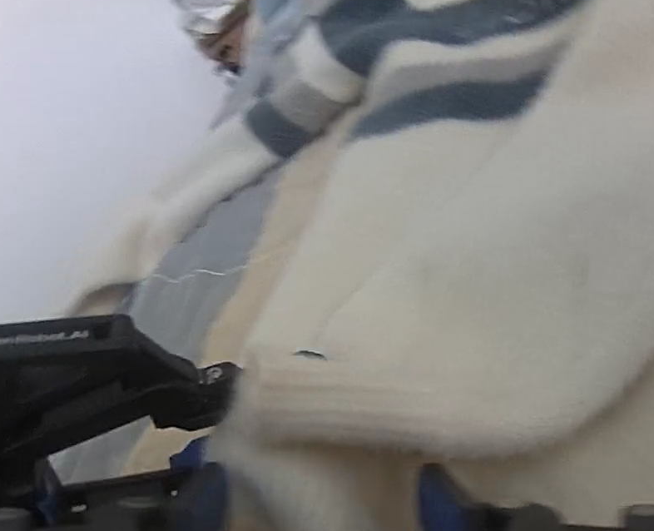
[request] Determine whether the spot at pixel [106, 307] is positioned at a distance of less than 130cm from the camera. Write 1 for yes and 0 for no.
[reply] 1
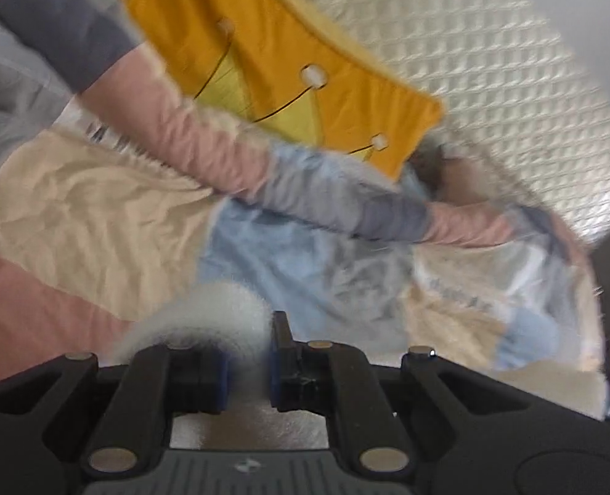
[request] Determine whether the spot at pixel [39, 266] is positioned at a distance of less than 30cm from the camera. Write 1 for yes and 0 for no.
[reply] 0
